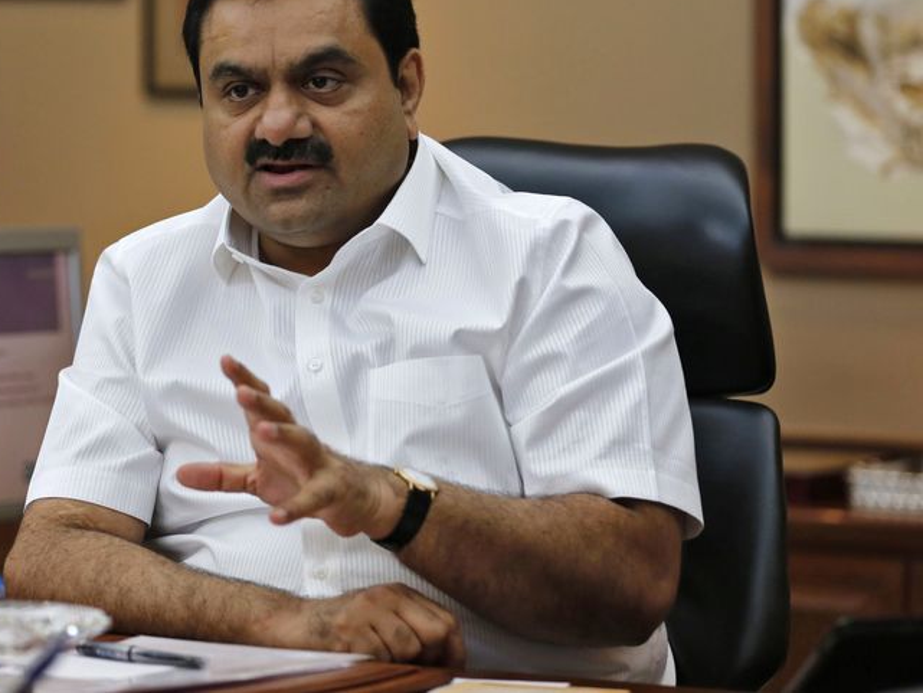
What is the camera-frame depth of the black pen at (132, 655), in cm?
351.9
